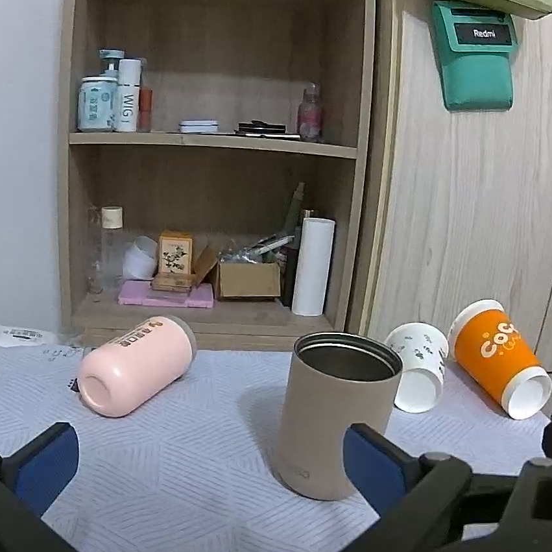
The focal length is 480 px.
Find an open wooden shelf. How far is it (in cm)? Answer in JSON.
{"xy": [213, 139], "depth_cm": 72.0}
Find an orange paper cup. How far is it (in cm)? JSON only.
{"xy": [497, 363], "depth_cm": 44.4}
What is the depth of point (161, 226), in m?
1.04
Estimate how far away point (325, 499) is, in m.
0.32
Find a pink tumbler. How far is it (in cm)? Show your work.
Position in the image: (134, 373)
Opposite edges: (120, 336), (153, 396)
Size in the image = sqrt((153 - 120)^2 + (396 - 336)^2) = 68 px
Actual size: about 6.0 cm
Distance = focal length * actual size / size in the image = 480 * 6.0 / 68 = 42.4 cm
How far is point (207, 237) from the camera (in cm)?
105.0
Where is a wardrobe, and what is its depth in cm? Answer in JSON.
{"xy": [523, 175], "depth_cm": 66.6}
